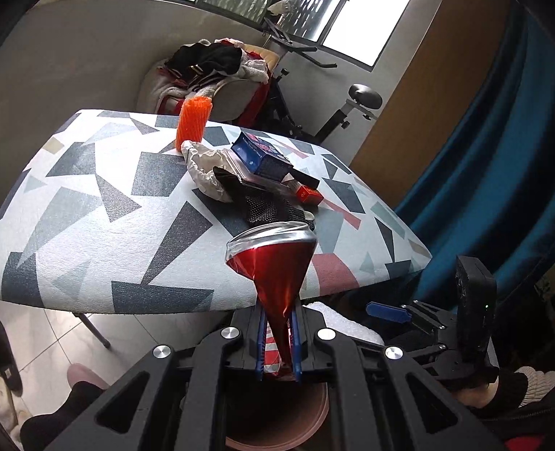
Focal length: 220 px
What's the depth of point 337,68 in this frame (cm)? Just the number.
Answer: 122.5
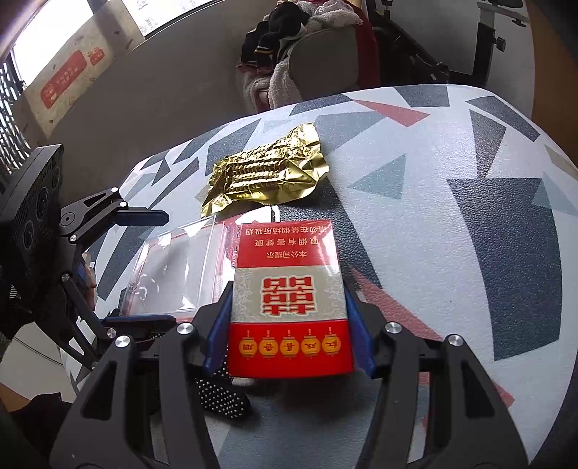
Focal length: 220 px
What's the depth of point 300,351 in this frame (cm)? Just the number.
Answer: 8.7
